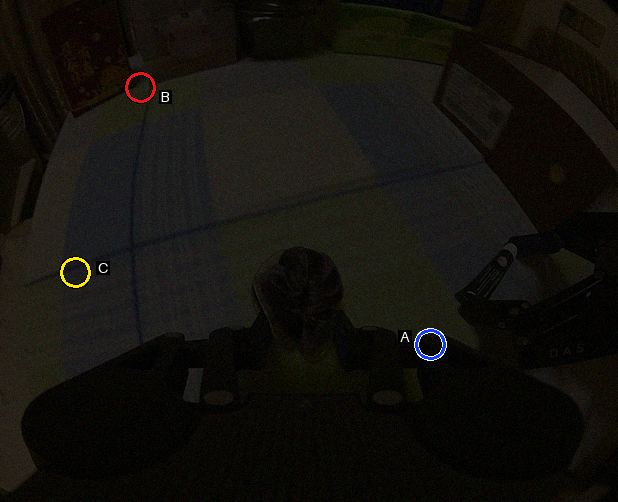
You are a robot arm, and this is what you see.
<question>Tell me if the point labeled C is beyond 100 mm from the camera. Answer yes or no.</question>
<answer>Yes</answer>
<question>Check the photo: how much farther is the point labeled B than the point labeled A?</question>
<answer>Approximately 235 mm.</answer>
